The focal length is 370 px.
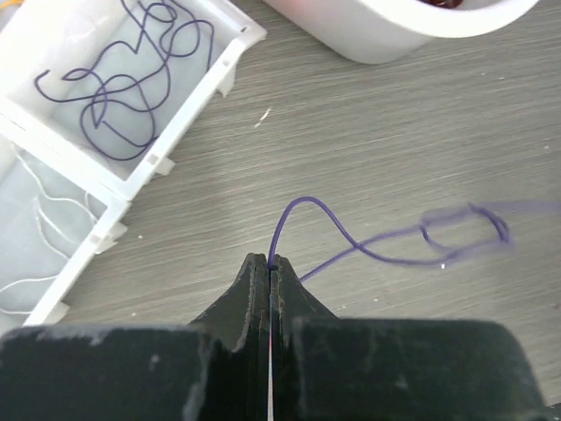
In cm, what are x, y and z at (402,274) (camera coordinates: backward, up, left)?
(-38.4, -6.6, -12.6)

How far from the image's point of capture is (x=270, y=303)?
95 mm

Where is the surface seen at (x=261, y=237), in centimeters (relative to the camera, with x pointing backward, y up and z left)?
(-36.0, -2.6, 1.8)

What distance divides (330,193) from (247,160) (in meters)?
0.088

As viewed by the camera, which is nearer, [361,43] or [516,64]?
[361,43]

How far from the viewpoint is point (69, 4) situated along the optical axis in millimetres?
254

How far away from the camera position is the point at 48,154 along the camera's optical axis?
25.5 cm

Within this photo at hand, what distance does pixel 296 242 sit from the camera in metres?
0.365

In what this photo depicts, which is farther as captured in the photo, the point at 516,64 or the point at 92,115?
the point at 516,64

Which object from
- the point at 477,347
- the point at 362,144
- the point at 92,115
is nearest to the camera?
the point at 477,347

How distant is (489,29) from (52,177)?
351 mm

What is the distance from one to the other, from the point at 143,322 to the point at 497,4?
1.206 feet

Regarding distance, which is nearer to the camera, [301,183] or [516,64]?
[301,183]

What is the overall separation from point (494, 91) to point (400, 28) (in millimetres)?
225

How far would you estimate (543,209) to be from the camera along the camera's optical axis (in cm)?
40.6

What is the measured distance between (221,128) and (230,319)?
28.8cm

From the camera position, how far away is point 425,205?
1.262 feet

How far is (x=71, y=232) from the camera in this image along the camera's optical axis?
12.96 inches

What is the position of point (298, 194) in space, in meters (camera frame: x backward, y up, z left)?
(-0.364, 0.016, -0.017)

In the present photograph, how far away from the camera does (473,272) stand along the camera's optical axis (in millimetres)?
396

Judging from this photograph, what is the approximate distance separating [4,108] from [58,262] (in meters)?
0.141

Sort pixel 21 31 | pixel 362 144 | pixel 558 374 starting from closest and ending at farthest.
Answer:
1. pixel 21 31
2. pixel 362 144
3. pixel 558 374

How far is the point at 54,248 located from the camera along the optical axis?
0.328 m
